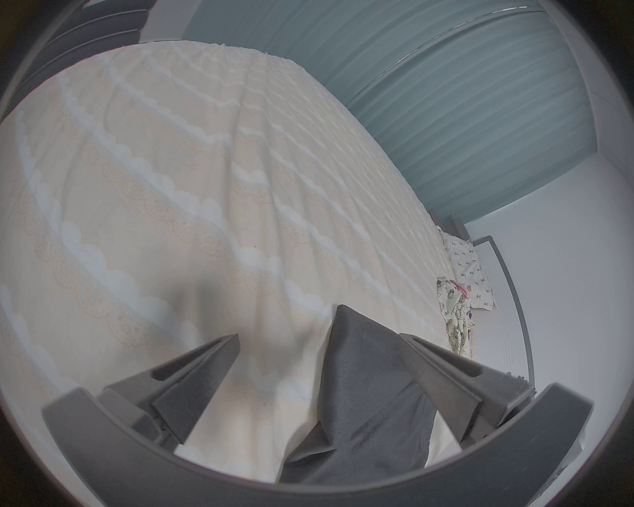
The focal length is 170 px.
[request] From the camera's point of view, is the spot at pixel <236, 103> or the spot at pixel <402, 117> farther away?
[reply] spot at pixel <402, 117>
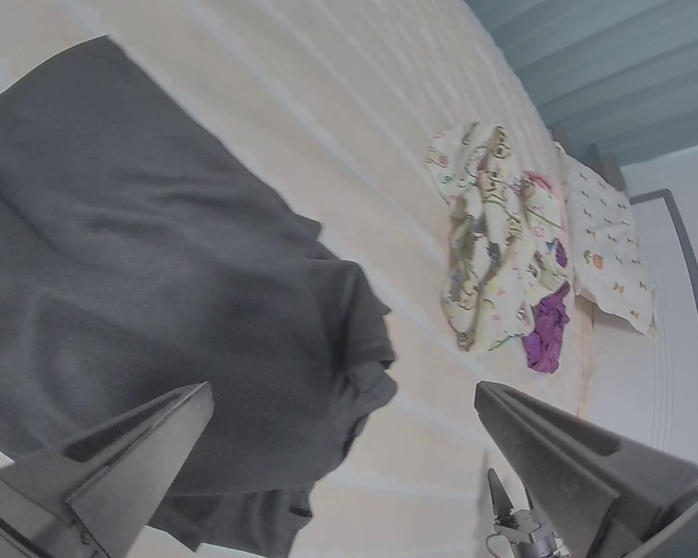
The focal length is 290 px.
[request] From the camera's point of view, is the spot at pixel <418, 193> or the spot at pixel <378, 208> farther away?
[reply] spot at pixel <418, 193>
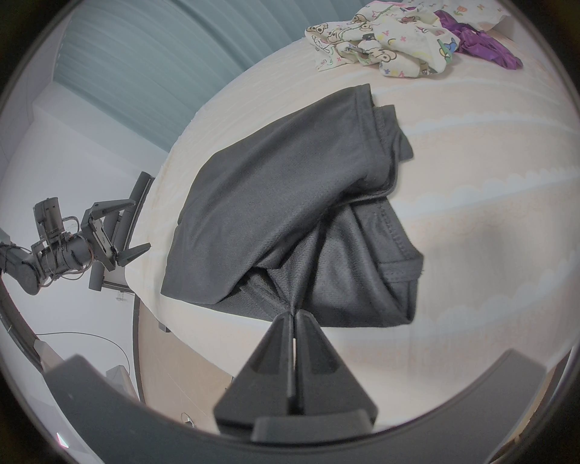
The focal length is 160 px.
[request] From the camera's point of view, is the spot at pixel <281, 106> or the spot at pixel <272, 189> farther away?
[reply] spot at pixel <281, 106>
